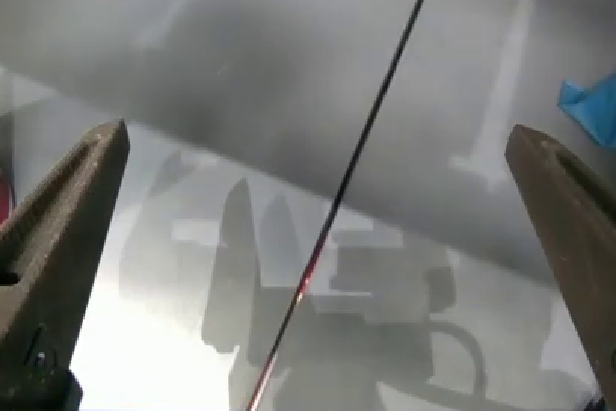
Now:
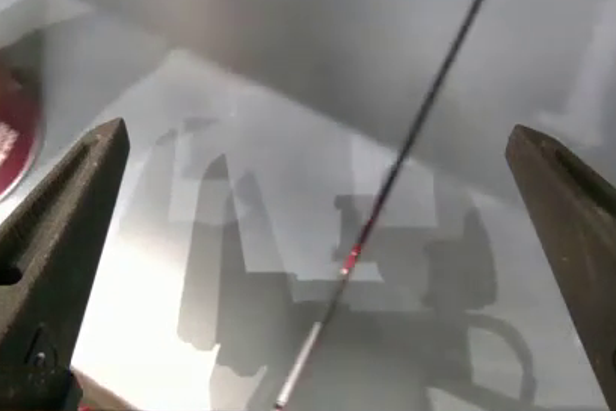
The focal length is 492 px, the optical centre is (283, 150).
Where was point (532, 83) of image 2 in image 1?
[444, 131]
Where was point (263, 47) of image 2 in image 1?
[209, 116]
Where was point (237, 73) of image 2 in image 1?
[187, 141]
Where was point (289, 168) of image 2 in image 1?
[236, 223]
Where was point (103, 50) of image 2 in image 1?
[65, 129]
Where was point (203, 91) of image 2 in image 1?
[156, 160]
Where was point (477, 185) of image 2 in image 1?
[402, 224]
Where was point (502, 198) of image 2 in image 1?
[423, 234]
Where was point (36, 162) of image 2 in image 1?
hidden
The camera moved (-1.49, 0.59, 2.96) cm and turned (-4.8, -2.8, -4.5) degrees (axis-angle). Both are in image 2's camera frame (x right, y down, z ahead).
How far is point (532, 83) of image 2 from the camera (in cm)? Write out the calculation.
In image 1: (444, 131)
Lens distortion: small
Without the rotation = (444, 131) rotated by (4.8, 2.8, 4.5) degrees = (475, 103)
Disparity in x = 475 - 532 = -57 px
Pixels from centre = 475 - 283 = 192 px
Depth = (focal length * move right - pixels from centre * move ahead) / disparity = (492 * (-1.49) - 192 * 2.96) / (-57) = (-733.08 - 568.32) / (-57) = -1301.4 / (-57) = 22.8 cm
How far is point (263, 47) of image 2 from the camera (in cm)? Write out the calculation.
In image 1: (209, 116)
Lens distortion: small
Without the rotation = (209, 116) rotated by (4.8, 2.8, 4.5) degrees = (237, 70)
Disparity in x = 237 - 263 = -26 px
Pixels from centre = 237 - 283 = -46 px
Depth = (focal length * move right - pixels from centre * move ahead) / disparity = (492 * (-1.49) - (-46) * 2.96) / (-26) = (-733.08 - (-136.16)) / (-26) = -596.92 / (-26) = 23.0 cm
